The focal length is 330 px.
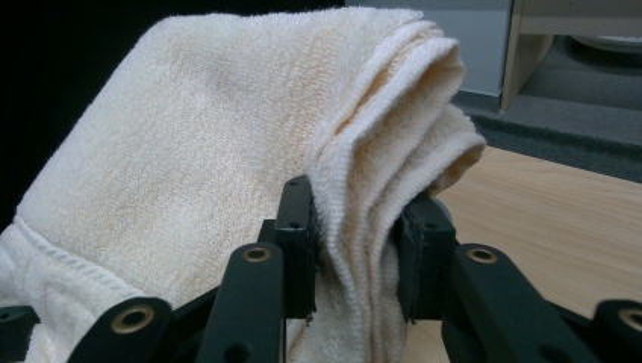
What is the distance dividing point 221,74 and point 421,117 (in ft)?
0.20

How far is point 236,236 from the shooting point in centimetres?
9.5

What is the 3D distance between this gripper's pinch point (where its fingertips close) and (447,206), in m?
0.30

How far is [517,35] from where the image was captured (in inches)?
45.16

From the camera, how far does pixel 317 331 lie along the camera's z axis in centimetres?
8.8

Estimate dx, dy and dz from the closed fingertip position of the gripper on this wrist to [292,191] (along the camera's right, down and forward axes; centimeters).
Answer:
(-1.6, -0.4, -2.8)

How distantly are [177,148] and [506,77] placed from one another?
1.43m

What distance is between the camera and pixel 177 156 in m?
0.10

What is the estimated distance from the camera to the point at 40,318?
12.4 cm

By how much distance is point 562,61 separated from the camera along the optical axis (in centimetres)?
146.6

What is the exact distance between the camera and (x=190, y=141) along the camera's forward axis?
10.3 cm

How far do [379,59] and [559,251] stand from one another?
325 millimetres

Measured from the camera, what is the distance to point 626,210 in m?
0.32

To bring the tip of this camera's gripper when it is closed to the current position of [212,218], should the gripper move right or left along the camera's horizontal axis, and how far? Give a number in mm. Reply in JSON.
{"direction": "left", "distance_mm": 40}

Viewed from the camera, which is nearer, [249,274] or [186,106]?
[249,274]

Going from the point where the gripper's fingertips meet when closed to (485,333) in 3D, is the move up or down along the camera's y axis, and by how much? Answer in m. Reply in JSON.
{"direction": "down", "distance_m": 0.019}

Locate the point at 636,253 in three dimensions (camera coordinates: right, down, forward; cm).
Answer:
(28.0, 6.4, 29.0)

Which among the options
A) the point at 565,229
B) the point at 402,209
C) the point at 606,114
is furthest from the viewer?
the point at 606,114

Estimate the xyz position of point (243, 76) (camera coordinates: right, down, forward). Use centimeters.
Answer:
(-2.3, -3.1, 9.8)

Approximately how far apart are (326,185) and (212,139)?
43 mm

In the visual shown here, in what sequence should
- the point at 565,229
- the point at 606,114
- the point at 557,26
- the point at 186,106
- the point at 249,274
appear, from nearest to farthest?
the point at 249,274, the point at 186,106, the point at 565,229, the point at 557,26, the point at 606,114

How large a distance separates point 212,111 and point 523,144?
4.642 feet

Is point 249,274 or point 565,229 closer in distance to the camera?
point 249,274

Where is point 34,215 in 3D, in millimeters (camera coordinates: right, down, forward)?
(-108, 13, 123)

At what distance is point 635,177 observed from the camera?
1.06 metres

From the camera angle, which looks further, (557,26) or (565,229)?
(557,26)

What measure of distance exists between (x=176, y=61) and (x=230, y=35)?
24 mm
